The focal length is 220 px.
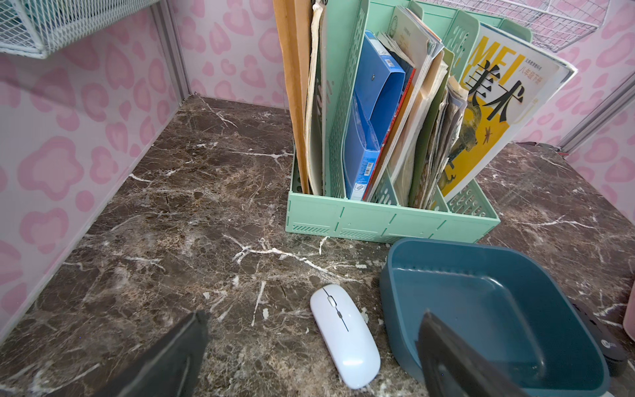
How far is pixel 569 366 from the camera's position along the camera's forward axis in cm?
27.3

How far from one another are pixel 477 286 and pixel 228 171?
48.1 centimetres

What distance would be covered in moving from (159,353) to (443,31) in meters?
0.532

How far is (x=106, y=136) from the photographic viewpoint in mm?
419

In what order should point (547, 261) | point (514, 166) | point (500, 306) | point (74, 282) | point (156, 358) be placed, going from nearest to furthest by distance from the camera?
point (156, 358) < point (74, 282) < point (500, 306) < point (547, 261) < point (514, 166)

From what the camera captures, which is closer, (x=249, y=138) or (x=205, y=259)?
(x=205, y=259)

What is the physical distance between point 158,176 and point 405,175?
0.446m

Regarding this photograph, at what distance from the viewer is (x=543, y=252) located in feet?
1.389

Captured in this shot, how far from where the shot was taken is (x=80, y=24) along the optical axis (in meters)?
0.232

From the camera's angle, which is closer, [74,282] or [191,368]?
[191,368]

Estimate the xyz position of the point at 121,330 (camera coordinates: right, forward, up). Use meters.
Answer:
(-0.223, 0.262, -0.147)

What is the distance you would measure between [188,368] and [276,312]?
23.3cm

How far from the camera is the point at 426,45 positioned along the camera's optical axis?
0.253 metres

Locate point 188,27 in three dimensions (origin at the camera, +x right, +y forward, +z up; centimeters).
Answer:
(-29.6, 54.0, 38.8)

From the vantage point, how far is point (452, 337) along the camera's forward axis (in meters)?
0.079

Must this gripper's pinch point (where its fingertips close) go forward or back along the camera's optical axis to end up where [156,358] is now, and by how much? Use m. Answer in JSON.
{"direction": "back", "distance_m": 0.029}

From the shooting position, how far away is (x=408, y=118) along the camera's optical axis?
31.2cm

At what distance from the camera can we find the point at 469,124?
0.369m

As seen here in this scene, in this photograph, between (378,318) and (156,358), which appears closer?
(156,358)

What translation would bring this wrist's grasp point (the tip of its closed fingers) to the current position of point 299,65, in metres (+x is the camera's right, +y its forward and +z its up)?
(-0.010, 0.110, 0.165)

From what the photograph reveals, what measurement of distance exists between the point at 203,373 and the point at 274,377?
0.079m

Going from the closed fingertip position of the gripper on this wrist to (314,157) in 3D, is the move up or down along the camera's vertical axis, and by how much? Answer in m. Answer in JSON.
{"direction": "up", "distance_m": 0.105}

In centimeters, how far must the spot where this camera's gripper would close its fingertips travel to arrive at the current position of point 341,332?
20.6

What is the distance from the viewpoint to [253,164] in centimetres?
47.0

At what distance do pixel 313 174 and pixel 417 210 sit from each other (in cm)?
16.2

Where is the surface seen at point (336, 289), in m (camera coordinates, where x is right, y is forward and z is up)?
(0.036, 0.309, -0.119)

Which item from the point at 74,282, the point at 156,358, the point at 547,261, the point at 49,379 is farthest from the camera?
the point at 547,261
